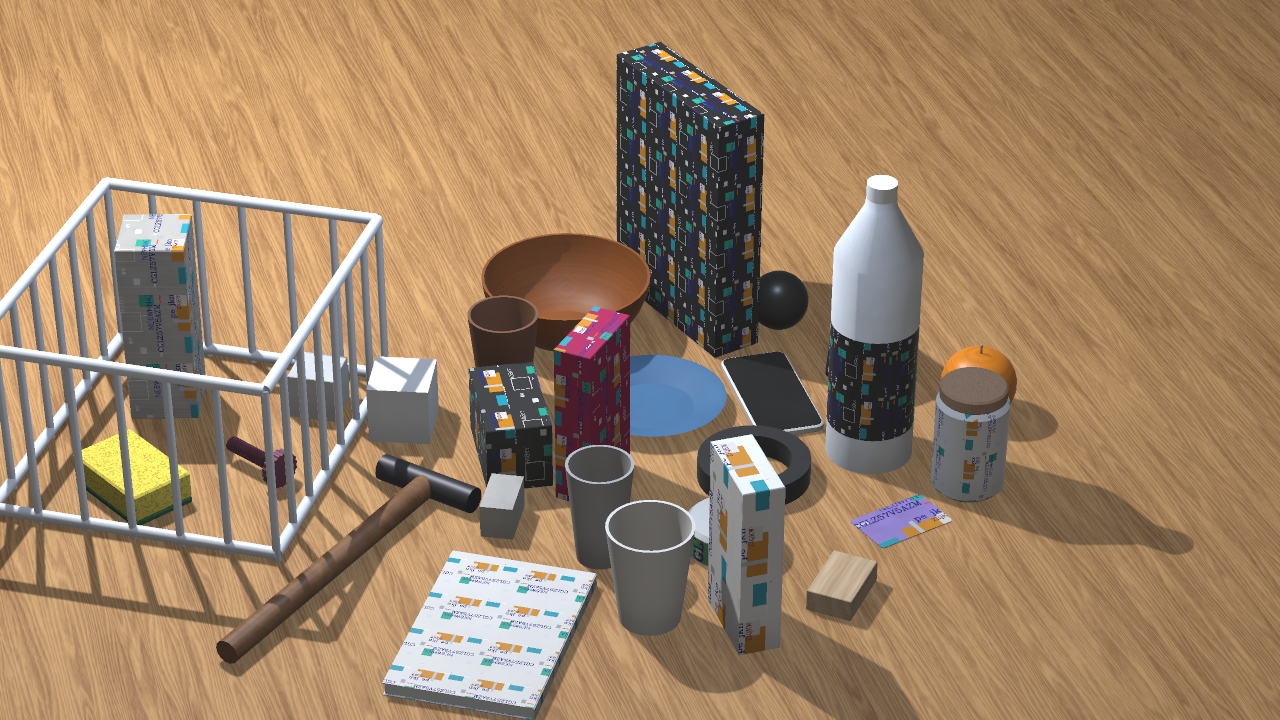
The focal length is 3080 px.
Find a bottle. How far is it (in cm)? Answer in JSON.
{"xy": [874, 336], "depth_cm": 300.2}
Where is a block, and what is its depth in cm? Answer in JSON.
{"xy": [402, 400], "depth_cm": 310.6}
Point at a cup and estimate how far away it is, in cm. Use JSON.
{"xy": [650, 563], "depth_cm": 280.8}
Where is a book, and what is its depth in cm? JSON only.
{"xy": [491, 635], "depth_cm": 284.3}
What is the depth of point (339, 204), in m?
3.55
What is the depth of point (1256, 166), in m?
3.63
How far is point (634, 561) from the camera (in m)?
2.81
